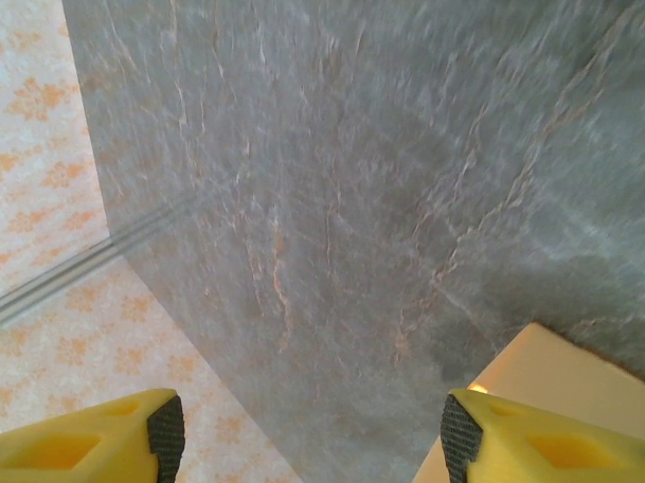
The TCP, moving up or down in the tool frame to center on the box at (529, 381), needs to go 2.8 centimeters down.
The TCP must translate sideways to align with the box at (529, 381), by 7.4 centimeters to the right.
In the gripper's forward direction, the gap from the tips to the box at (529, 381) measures 3.7 centimeters.
